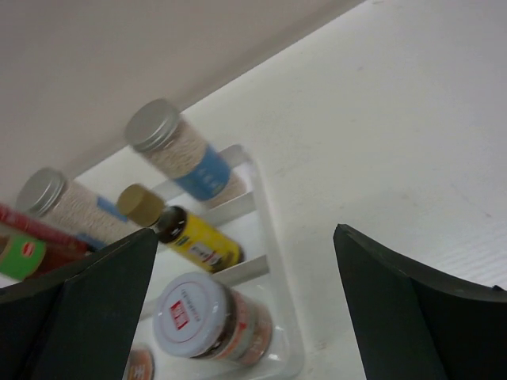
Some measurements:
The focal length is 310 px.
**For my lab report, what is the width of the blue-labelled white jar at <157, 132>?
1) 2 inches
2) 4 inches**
1

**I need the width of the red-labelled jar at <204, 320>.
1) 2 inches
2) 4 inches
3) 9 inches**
1

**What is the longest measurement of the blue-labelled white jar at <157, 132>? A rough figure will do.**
5 inches

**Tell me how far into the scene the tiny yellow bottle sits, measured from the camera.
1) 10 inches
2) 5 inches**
1

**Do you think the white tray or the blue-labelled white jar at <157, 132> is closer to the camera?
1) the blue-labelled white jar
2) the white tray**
1

